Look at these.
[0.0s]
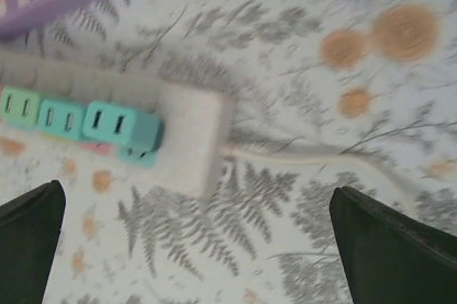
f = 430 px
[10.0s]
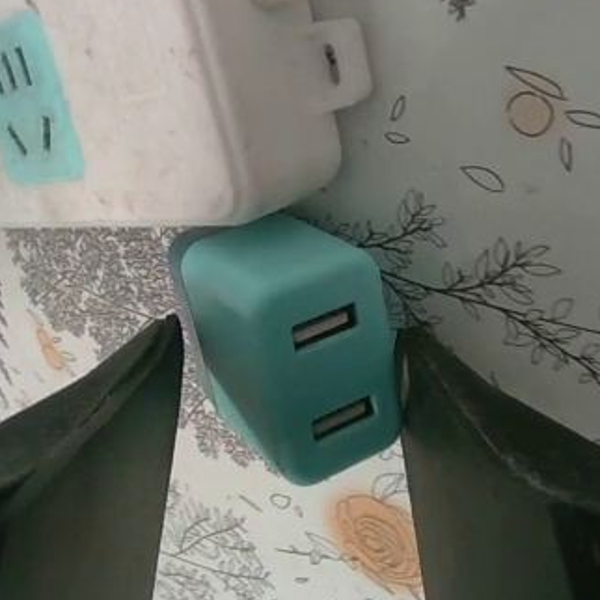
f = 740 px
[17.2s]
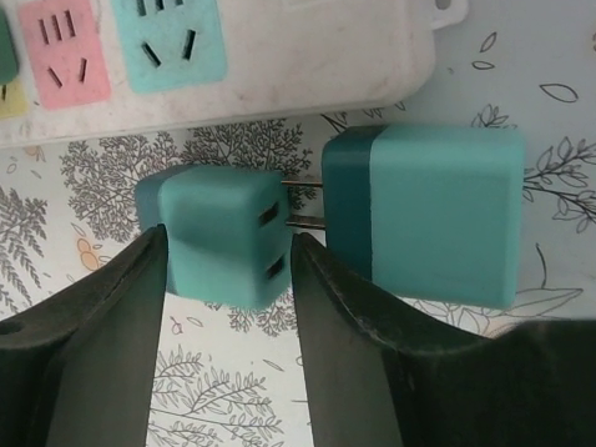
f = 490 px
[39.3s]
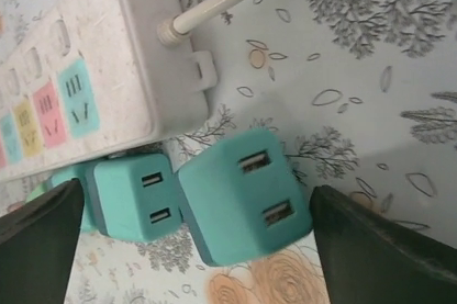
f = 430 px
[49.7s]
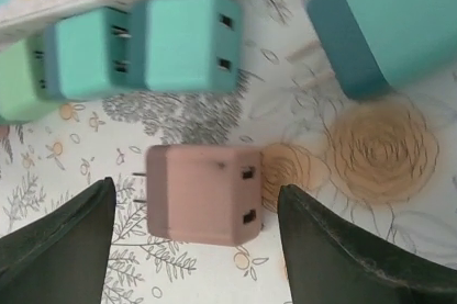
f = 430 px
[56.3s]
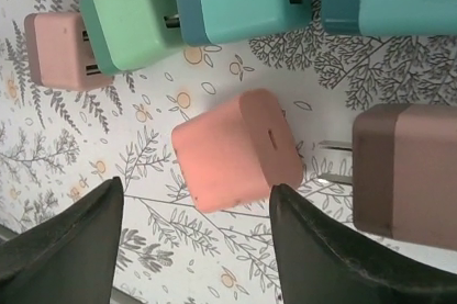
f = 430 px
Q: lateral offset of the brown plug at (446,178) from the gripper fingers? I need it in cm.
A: 7.1 cm right to line up with the brown plug at (446,178).
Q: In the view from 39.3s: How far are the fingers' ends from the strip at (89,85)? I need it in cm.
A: 8.1 cm from the fingertips.
